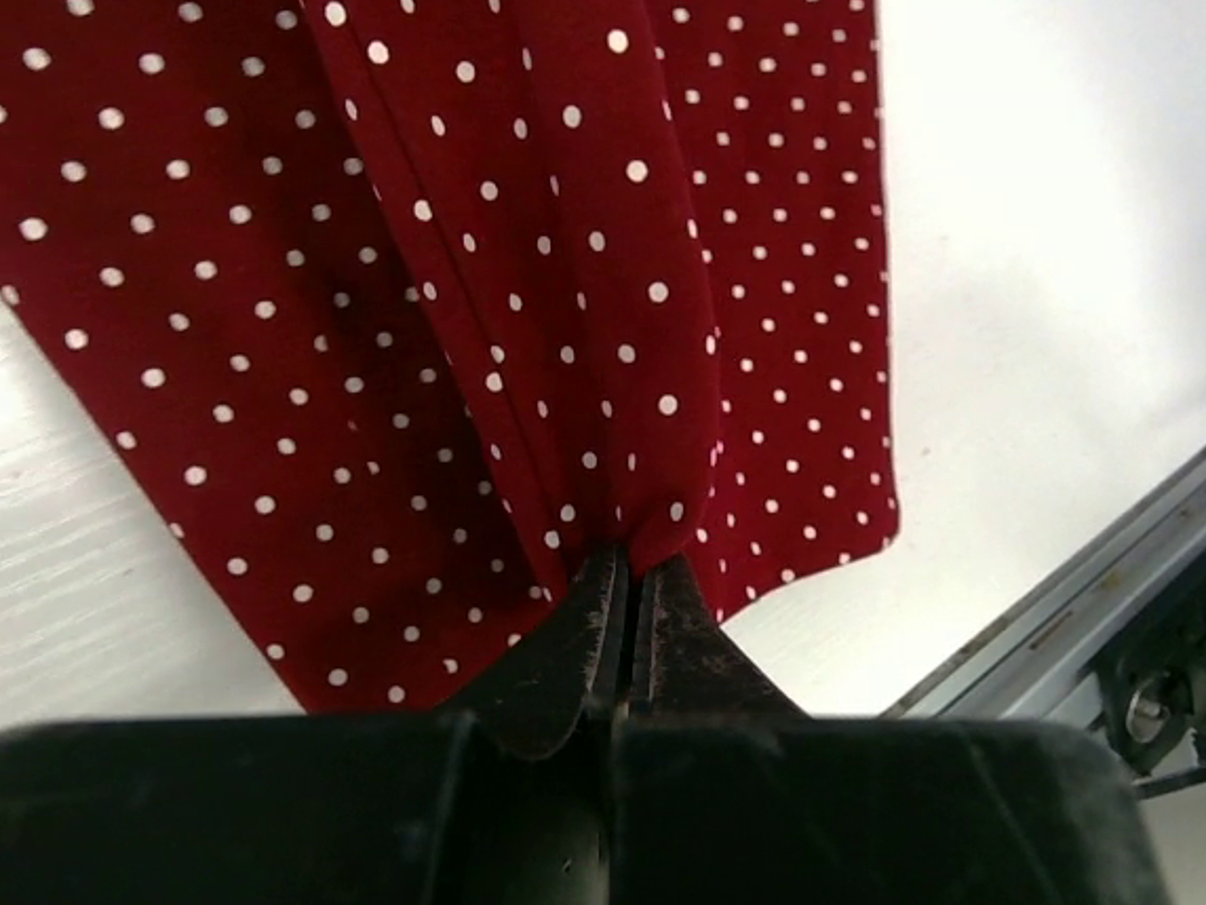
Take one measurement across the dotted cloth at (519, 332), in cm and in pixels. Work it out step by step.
Real size ≈ 19.4 cm
Endpoints: (30, 332), (886, 332)
Size in the image = 886 − 30 = 856 px
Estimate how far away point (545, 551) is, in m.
0.15
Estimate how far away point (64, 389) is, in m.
0.15
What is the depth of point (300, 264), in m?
0.16
